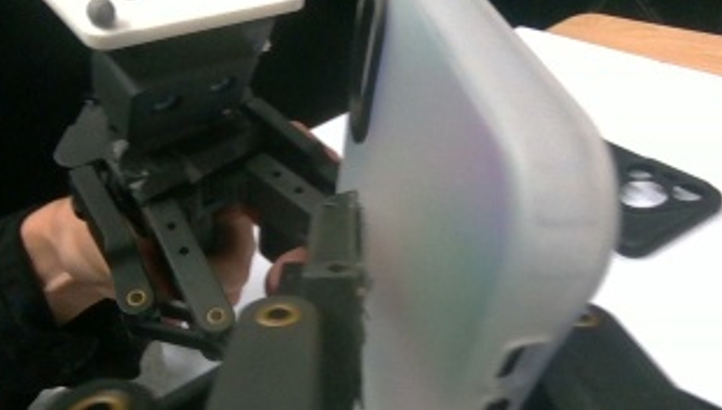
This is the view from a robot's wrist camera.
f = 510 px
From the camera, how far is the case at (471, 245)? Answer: 64 millimeters
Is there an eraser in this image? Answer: no
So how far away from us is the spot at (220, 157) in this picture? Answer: 179 millimeters
